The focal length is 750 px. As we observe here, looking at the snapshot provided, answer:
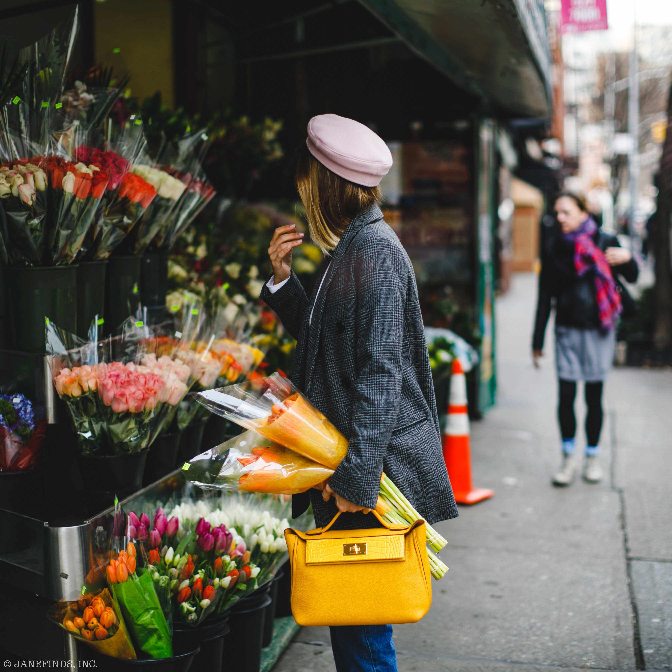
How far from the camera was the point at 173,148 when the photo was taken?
10.3 ft

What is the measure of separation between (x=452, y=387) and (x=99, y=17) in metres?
3.19

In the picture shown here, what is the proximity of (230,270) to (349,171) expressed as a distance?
2.12m

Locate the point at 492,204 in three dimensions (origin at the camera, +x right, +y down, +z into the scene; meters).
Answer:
(1.58, -1.33, 7.56)

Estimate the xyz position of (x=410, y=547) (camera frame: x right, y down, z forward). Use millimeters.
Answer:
(204, 581, 2057)

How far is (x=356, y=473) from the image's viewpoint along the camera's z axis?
199 centimetres

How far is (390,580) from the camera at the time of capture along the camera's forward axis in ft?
6.69

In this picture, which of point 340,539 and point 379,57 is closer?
point 340,539

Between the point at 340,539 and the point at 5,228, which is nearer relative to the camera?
the point at 340,539

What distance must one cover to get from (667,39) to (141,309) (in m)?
35.8

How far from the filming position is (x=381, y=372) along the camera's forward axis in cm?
202

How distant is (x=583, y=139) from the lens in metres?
50.3

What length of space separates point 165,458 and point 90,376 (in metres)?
0.54

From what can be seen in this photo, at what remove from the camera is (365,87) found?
6578 millimetres

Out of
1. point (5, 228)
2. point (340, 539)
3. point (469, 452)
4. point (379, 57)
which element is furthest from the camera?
point (379, 57)

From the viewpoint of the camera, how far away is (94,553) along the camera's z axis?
94.3 inches

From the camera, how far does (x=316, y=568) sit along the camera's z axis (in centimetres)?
204

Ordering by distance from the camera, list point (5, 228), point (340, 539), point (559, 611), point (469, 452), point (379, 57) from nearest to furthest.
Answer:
point (340, 539) → point (5, 228) → point (559, 611) → point (469, 452) → point (379, 57)

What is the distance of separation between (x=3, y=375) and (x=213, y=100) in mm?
3304

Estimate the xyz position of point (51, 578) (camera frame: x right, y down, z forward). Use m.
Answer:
(-0.89, 0.76, 2.34)

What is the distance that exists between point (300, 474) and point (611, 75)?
1429 inches

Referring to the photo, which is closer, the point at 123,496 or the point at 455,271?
the point at 123,496

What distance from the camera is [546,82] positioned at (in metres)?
5.80
